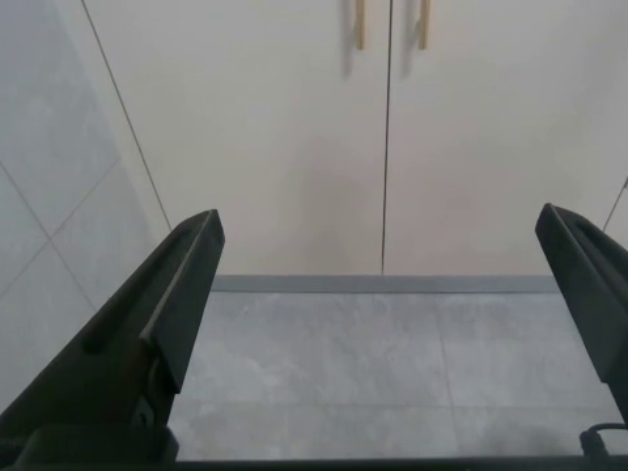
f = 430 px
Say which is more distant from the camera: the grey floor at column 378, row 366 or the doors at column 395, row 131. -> grey floor
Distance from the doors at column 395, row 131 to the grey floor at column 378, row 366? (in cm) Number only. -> 45.6
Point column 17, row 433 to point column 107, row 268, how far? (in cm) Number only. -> 66.8
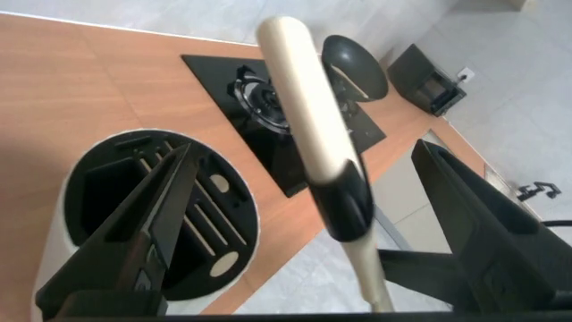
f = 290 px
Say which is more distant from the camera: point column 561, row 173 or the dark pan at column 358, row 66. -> point column 561, row 173
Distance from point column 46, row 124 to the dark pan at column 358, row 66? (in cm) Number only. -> 92.1
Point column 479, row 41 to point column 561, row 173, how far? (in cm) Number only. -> 89.8
